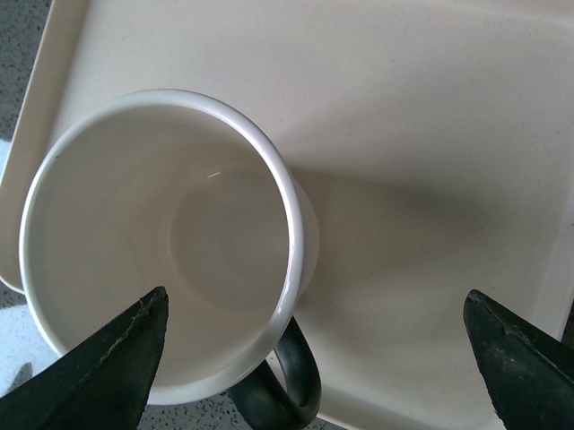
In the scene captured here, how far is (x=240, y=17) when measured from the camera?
0.200 m

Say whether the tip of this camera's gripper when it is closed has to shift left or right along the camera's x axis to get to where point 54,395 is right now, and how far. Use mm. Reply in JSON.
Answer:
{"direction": "left", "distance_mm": 48}

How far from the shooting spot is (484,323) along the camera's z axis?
91 millimetres

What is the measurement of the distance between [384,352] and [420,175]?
8.8 cm

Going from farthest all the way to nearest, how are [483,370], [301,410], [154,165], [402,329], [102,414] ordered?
[402,329]
[154,165]
[301,410]
[483,370]
[102,414]

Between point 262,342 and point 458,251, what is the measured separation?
11.5 centimetres

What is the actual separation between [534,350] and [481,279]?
10.0 centimetres

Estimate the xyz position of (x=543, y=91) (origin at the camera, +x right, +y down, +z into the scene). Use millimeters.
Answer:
(121, -60, 167)

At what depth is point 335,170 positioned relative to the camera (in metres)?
0.184

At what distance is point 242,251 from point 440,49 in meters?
0.144

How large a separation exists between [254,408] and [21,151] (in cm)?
20.8

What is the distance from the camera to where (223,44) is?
20.1cm

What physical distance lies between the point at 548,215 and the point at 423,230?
56mm

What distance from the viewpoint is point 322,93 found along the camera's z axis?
18.8 cm

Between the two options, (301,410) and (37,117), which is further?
(37,117)

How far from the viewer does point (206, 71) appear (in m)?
0.202

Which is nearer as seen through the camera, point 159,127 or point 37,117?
point 159,127

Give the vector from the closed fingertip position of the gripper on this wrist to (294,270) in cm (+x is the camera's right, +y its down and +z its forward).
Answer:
(-0.6, -0.9, -0.5)

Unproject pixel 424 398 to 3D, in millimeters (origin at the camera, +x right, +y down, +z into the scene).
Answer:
(65, 85, 168)

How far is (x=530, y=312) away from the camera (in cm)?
16.2

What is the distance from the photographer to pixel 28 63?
9.04 inches

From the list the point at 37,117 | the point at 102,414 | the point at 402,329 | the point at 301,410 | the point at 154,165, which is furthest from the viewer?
the point at 37,117

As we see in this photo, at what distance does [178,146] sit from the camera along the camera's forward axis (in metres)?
0.145

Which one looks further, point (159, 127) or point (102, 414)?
point (159, 127)

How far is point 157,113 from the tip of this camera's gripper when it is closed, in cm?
7.6

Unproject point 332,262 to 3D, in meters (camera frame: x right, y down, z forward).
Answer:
(0.023, 0.022, 0.180)

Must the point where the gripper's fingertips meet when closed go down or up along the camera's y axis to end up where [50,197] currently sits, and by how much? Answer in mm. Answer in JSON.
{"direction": "up", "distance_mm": 30}
